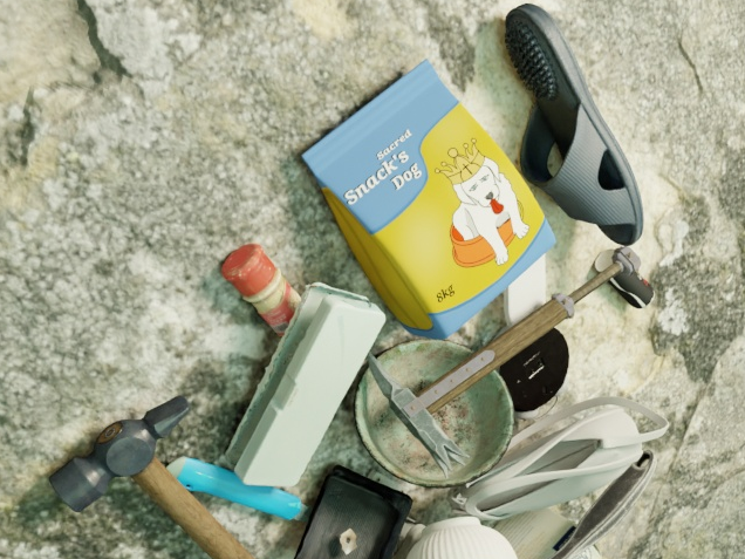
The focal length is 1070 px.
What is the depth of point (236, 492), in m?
1.009
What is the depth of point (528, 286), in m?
1.097
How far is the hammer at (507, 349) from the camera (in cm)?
107.0
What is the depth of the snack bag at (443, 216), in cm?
99.0
